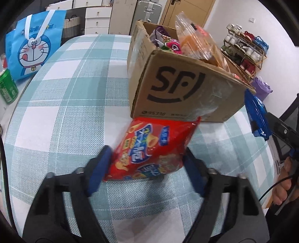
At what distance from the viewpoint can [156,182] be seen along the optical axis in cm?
11.5

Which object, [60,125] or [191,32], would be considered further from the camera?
[60,125]

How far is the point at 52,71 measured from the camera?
0.179 m

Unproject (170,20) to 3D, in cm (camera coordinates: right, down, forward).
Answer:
(46.4, -180.2, 155.8)

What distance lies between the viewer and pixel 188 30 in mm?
77

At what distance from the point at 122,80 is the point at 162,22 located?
7.218ft

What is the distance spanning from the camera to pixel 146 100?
0.126 m

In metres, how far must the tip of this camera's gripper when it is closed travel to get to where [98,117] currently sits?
0.074

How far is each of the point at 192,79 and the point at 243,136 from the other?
23.5 cm

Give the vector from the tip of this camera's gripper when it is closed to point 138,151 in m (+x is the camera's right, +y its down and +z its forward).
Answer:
(-0.006, -0.006, -0.038)

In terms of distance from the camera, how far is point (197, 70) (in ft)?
0.310

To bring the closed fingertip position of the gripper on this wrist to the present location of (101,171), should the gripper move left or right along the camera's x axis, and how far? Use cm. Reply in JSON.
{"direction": "left", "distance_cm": 3.7}

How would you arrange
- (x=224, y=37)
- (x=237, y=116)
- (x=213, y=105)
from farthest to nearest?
(x=224, y=37)
(x=237, y=116)
(x=213, y=105)

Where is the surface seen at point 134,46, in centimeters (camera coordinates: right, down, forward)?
(-1.7, -10.7, 15.0)

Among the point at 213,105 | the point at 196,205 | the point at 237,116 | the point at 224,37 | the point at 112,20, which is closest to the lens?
the point at 196,205

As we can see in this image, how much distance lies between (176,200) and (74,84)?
237 mm

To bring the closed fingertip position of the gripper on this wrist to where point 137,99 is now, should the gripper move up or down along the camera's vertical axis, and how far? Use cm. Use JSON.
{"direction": "up", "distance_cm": 5.4}

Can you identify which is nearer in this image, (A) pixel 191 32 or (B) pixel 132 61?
(A) pixel 191 32

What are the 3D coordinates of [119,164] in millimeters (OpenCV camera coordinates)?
(-24, 43, 95)

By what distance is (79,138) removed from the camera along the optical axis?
0.122m

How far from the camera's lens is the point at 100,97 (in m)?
0.168

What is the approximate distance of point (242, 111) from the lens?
27.6 centimetres

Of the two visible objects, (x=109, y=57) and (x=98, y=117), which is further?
(x=109, y=57)

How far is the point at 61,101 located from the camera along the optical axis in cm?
14.4

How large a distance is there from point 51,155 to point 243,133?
380mm

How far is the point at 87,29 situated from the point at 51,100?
1.645 metres

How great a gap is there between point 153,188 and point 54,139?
13.3 cm
